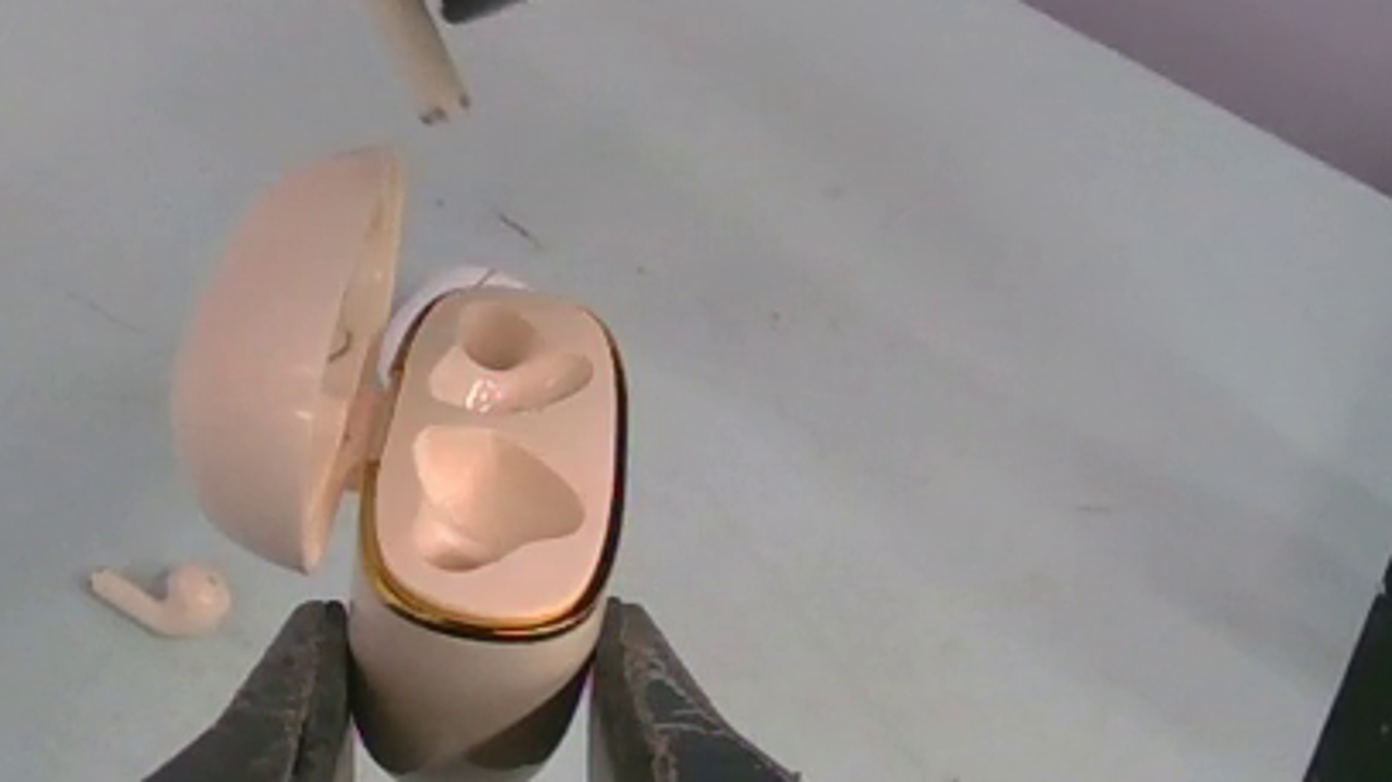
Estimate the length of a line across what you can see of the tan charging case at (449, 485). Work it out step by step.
Real size: about 4.8 cm
Opposite edges: (257, 208), (581, 675)
Size in the image = sqrt((581 - 257)^2 + (675 - 208)^2) = 568 px
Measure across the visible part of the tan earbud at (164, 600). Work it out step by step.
Real size: about 2.9 cm
Opposite edges: (104, 600), (231, 600)
Size in the image = 231 - 104 = 127 px
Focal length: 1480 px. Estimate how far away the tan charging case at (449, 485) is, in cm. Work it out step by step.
Depth = focal length * real size / size in the image = 1480 * 4.8 / 568 = 12.5 cm
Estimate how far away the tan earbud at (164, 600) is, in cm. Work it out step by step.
Depth = focal length * real size / size in the image = 1480 * 2.9 / 127 = 33.8 cm
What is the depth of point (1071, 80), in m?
0.613
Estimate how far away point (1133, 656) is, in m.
0.391
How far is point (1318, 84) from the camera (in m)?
0.644
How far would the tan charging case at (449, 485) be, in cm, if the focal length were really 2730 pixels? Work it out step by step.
Depth = focal length * real size / size in the image = 2730 * 4.8 / 568 = 23.1 cm
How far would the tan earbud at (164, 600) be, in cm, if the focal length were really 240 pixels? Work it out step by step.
Depth = focal length * real size / size in the image = 240 * 2.9 / 127 = 5.5 cm
